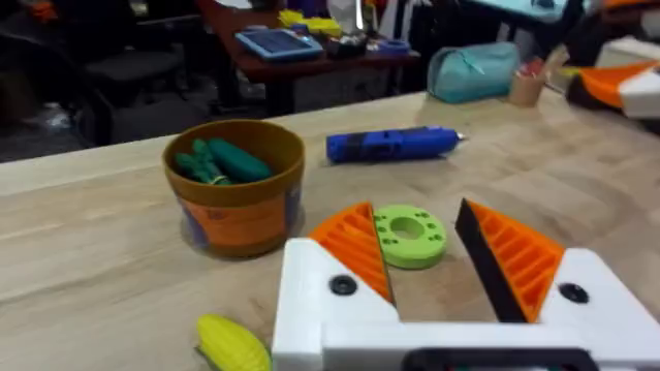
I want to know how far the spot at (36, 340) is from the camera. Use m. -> 0.287 meters
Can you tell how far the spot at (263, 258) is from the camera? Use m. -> 0.382 meters
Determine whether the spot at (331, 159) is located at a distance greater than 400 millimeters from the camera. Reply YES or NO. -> YES
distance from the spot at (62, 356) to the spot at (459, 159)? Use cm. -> 54.3 centimeters
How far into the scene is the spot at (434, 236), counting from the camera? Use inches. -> 15.7 inches
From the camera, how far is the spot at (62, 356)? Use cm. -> 28.0 centimeters
